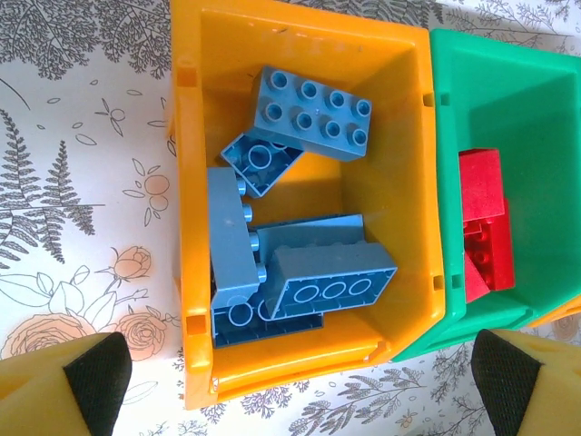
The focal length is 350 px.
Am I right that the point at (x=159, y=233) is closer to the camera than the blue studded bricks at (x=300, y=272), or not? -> no
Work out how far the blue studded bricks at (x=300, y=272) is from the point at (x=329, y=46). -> It's about 104 millimetres.
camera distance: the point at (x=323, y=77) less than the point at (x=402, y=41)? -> no
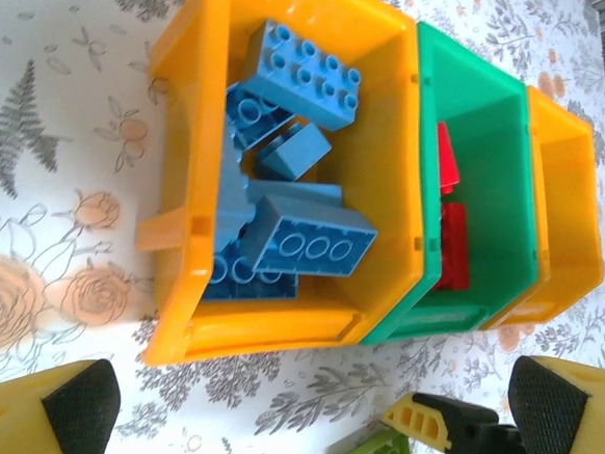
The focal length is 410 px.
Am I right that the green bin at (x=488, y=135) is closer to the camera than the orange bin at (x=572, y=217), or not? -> yes
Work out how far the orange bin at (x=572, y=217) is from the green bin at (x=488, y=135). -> It's about 133 millimetres.
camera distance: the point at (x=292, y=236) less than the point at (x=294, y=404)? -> yes
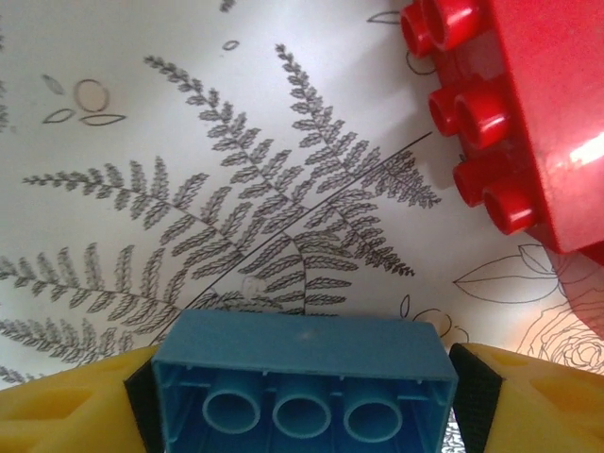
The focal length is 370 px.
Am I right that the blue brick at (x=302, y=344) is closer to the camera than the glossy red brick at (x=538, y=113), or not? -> no
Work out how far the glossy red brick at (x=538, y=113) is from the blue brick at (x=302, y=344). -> It's about 64 millimetres.
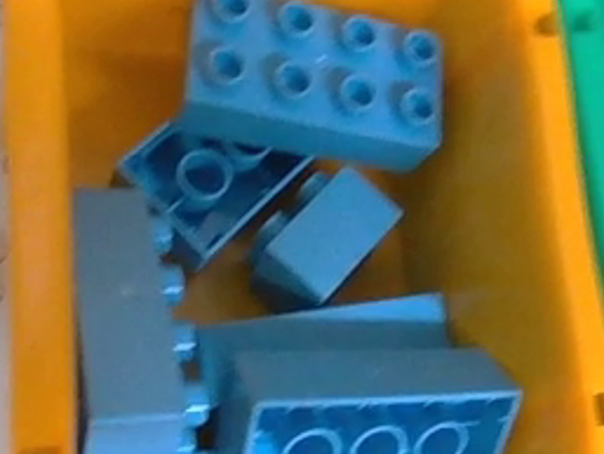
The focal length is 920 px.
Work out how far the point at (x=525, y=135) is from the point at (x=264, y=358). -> It's about 77 millimetres.
